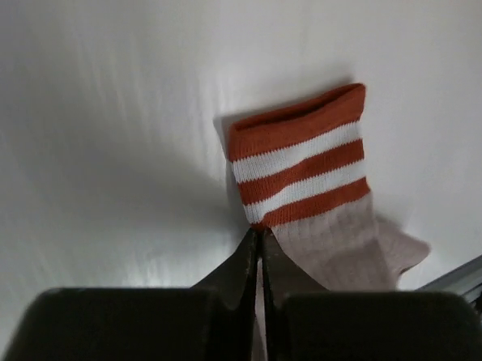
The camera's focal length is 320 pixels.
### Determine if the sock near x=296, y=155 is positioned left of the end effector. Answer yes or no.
no

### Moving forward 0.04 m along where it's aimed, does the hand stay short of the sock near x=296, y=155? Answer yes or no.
no

